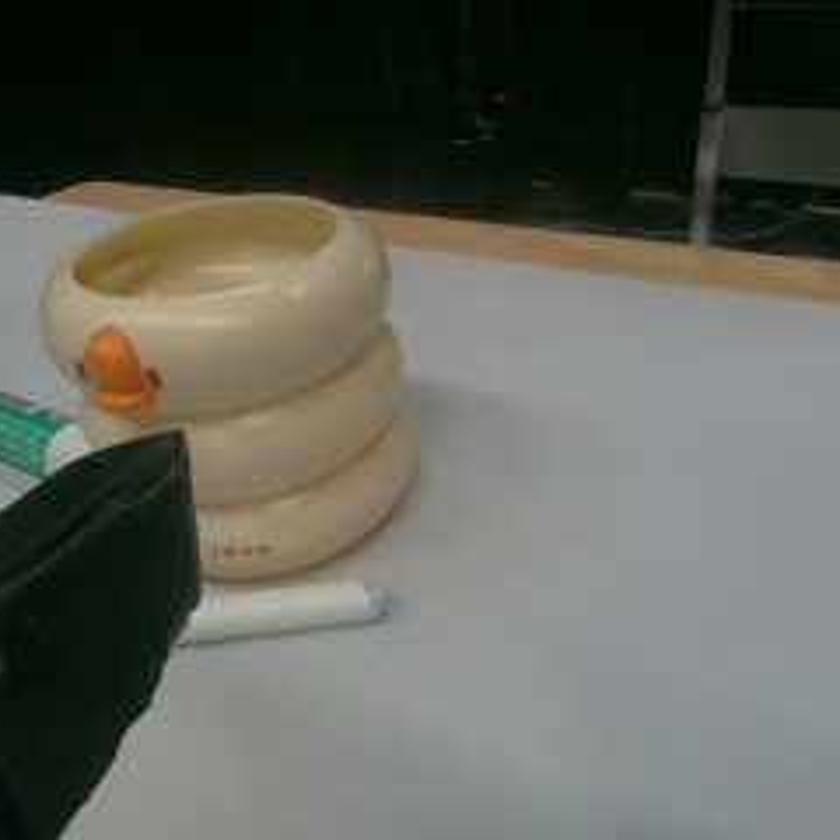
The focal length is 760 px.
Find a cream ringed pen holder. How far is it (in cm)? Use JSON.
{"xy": [218, 337], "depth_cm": 19.2}
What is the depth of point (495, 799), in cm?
18.3
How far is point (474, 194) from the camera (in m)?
1.883
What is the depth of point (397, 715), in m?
0.204
